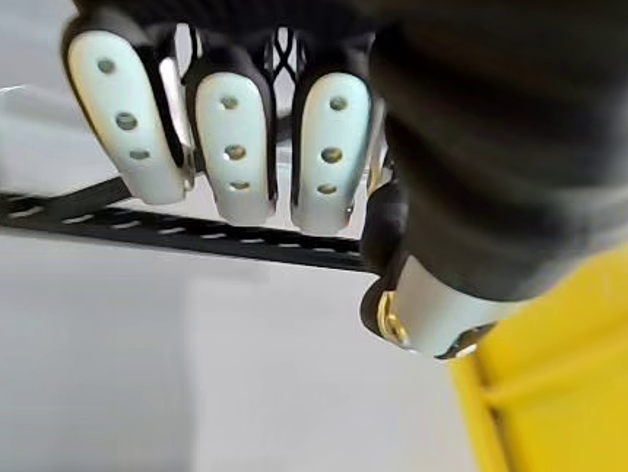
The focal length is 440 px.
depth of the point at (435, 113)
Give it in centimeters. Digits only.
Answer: 6.2
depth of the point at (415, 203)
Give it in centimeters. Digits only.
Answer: 7.6
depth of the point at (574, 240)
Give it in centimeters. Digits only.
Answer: 6.6
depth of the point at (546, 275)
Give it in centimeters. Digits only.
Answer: 7.2
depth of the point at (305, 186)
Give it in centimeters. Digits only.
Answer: 10.7
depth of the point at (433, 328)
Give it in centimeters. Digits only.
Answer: 9.7
